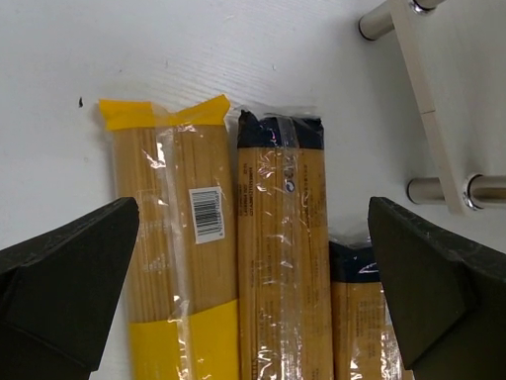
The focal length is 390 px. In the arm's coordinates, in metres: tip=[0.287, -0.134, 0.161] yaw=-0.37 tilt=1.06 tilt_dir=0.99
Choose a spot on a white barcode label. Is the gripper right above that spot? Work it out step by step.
White barcode label: pixel (205, 199)
Going straight down, the gripper lands at: (193, 209)
Gap right in the image ≈ 0.009 m
Gap up in the image ≈ 0.008 m
Image right, in the arm's axes = (cos(yaw), sin(yaw)) = (cos(-0.37), sin(-0.37)) = (0.932, -0.362)
Image up, in the arm's axes = (-sin(yaw), cos(yaw)) = (0.362, 0.932)
Move = gap right · image right + gap up · image up = 0.009 · (0.932, -0.362) + 0.008 · (0.362, 0.932) = (0.011, 0.004) m
Goal = tip + move = (0.287, -0.134) + (0.011, 0.004) = (0.298, -0.130) m
Length of the move = √(0.011² + 0.004²) = 0.012 m
Lined up (within 0.02 m)? 0.012 < 0.02, so yes
